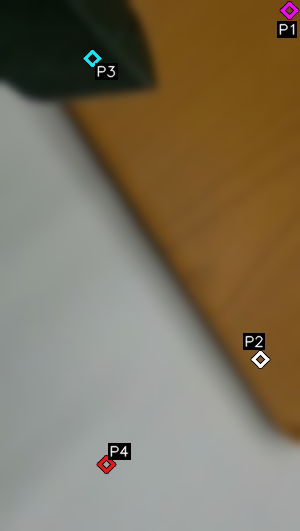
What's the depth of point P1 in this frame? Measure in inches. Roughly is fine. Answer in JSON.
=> {"value_in": 10}
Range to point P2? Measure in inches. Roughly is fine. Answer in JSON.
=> {"value_in": 10}
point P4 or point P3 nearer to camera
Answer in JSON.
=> {"value": "point P3"}
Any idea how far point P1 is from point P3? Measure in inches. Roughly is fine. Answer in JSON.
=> {"value_in": 8}
